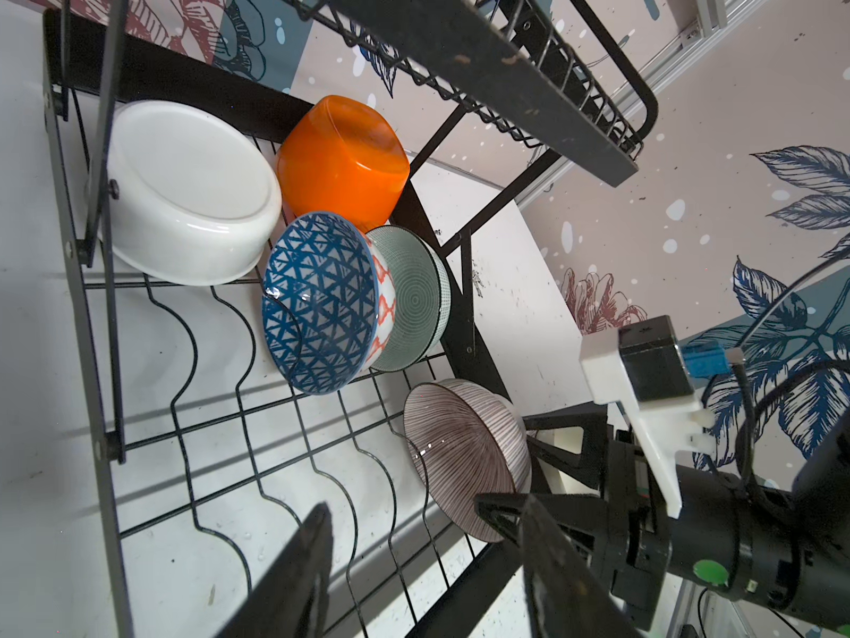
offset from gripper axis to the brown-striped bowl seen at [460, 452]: 1.3 inches right, then 5.7 inches down.
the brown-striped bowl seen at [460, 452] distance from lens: 11.8 inches.
